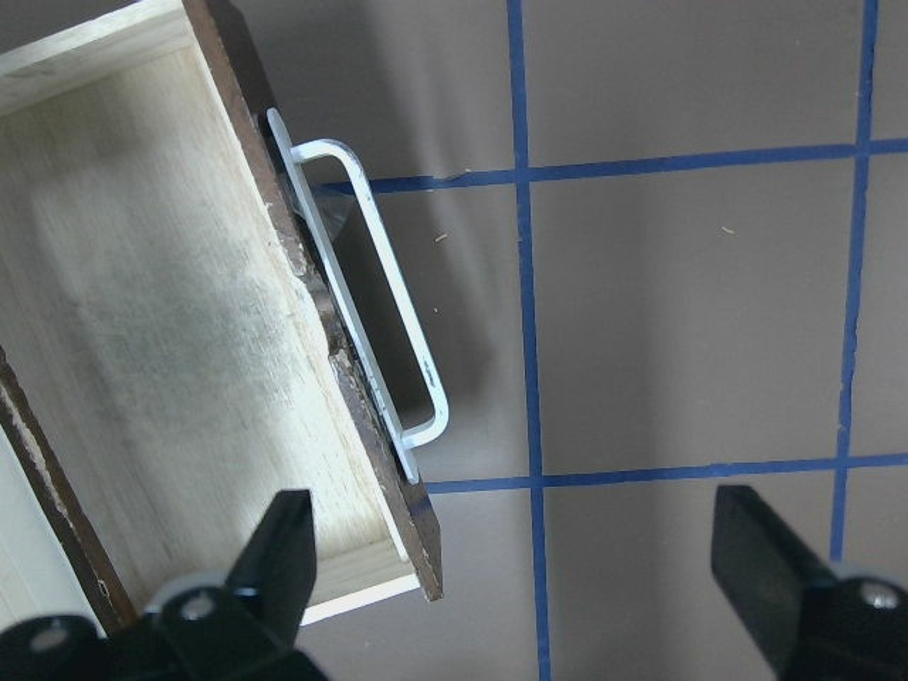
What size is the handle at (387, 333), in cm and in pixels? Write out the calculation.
True span ≈ 16.0 cm
Edges: (314, 141), (428, 441)
Span in pixels = √((428 - 314)² + (441 - 141)²) = 321 px
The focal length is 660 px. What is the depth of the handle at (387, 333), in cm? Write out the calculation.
Depth = focal length · true span / span in pixels = 660 · 16.0 / 321 = 32.9 cm
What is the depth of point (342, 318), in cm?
32.3
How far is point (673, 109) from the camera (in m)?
0.453
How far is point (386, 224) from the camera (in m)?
0.476
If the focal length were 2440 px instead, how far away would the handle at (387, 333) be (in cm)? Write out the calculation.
Depth = focal length · true span / span in pixels = 2440 · 16.0 / 321 = 121.6 cm
